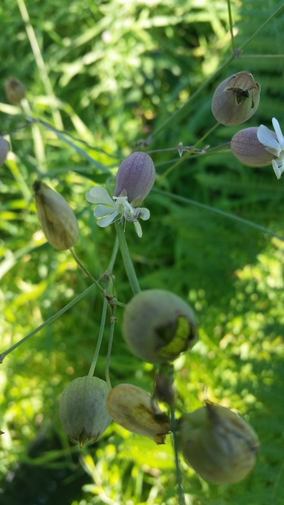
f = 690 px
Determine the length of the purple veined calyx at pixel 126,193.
2 centimetres
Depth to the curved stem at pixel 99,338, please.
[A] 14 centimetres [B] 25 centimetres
A
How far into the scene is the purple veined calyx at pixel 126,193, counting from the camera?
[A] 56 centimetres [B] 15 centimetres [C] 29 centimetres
B
